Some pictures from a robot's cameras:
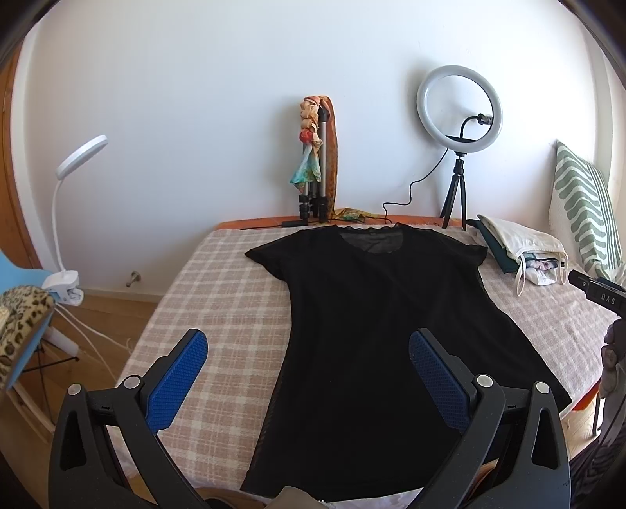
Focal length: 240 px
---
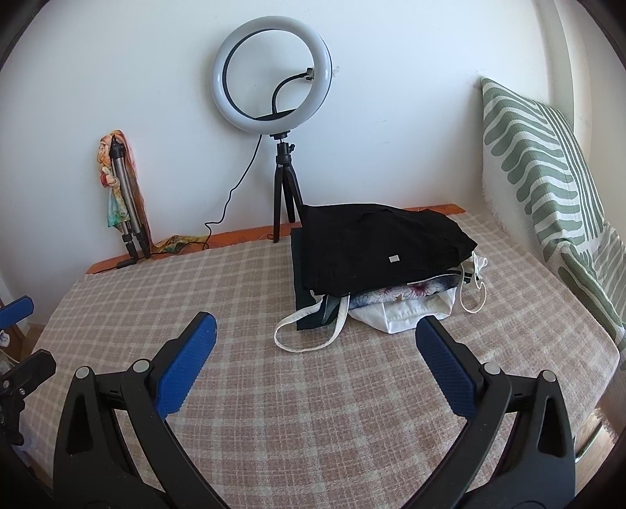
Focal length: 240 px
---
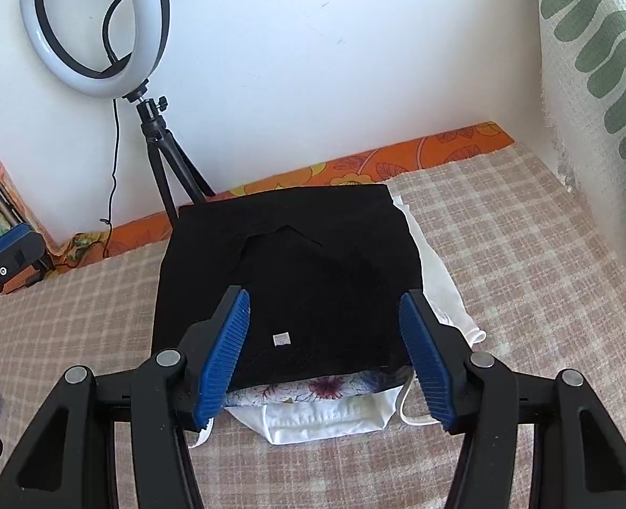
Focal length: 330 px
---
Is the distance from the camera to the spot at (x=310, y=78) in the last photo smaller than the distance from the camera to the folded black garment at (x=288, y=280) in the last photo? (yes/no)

No

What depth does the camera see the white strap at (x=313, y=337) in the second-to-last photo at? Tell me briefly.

About 0.289 meters from the camera.

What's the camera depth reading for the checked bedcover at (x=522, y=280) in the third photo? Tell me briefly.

Somewhere near 0.285 meters.

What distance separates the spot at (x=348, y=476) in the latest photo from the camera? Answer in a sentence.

Its depth is about 0.223 meters.

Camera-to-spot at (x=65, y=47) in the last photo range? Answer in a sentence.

The spot at (x=65, y=47) in the last photo sits about 0.278 meters away.

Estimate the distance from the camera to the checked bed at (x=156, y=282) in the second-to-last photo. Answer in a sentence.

The checked bed at (x=156, y=282) in the second-to-last photo sits about 0.419 meters away.

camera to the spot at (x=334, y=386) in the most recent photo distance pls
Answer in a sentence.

It's 0.242 meters away.

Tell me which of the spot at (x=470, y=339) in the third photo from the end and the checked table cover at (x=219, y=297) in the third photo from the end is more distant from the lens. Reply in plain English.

The checked table cover at (x=219, y=297) in the third photo from the end.

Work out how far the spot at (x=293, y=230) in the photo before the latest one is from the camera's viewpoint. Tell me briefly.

Close to 0.414 meters.

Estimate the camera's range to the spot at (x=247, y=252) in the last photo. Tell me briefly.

0.282 meters.

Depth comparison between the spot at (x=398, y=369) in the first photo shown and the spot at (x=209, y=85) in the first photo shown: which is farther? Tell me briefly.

Probably the spot at (x=209, y=85) in the first photo shown.

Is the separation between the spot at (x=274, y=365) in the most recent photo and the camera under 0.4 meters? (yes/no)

Yes

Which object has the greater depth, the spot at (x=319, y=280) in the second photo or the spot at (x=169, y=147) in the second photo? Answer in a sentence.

The spot at (x=169, y=147) in the second photo lies farther out.

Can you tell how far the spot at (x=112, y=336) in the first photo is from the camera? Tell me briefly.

About 0.719 meters from the camera.

